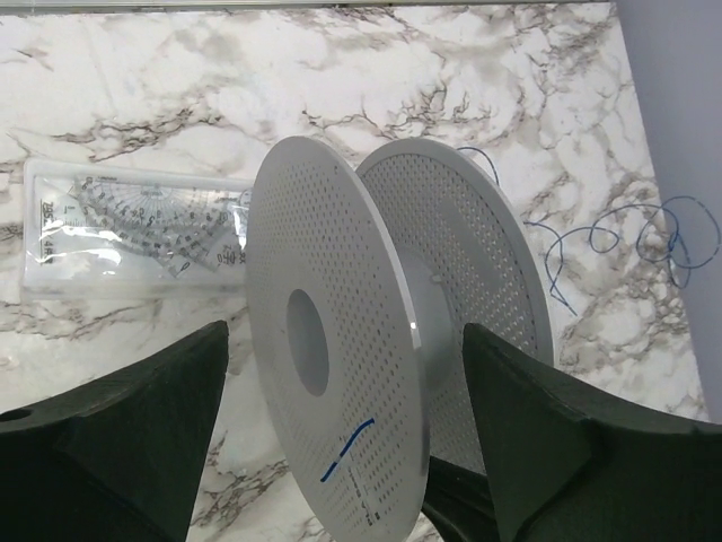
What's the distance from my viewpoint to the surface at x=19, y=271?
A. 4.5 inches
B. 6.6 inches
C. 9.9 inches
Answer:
C
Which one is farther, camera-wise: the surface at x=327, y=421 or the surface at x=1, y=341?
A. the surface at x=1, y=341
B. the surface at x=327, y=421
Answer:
A
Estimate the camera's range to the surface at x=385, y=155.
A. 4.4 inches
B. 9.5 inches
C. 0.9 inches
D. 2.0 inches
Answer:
B
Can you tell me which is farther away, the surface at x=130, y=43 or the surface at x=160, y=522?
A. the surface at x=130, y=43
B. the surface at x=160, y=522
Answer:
A
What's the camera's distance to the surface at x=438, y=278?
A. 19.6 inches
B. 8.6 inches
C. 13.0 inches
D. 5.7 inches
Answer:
B
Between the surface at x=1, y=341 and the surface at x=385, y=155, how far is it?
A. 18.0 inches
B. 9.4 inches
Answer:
B
